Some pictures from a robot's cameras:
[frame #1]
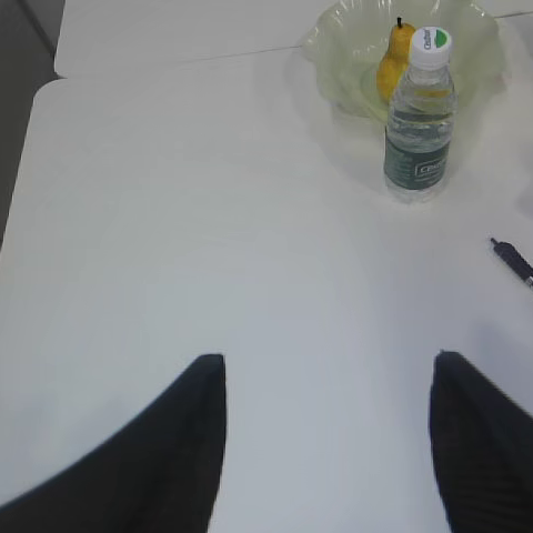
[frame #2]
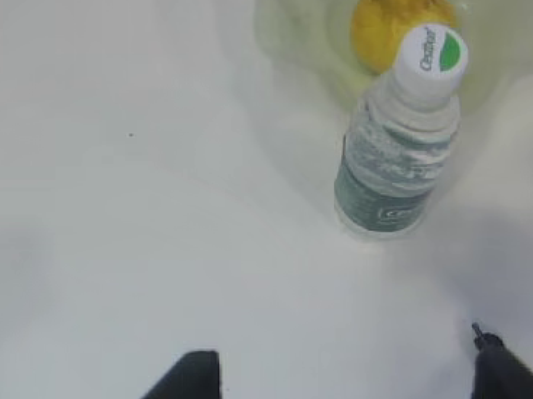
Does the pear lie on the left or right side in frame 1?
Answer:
right
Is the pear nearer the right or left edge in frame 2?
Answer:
right
